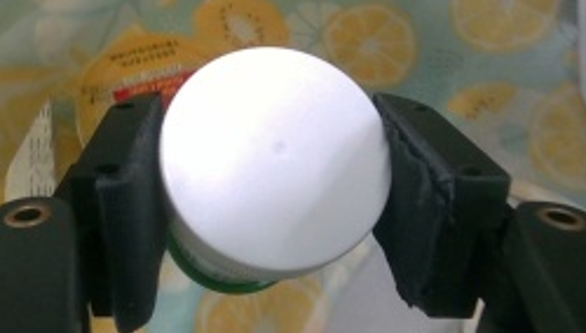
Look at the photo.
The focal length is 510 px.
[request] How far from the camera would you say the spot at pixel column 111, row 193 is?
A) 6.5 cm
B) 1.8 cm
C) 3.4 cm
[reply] A
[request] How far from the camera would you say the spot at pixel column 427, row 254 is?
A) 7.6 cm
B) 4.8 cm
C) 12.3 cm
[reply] A
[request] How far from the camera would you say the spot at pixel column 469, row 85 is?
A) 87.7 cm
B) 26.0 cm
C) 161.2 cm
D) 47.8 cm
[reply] B
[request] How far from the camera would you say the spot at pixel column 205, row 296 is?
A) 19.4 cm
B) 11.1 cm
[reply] A
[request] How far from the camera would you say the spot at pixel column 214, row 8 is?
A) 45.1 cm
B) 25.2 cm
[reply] B
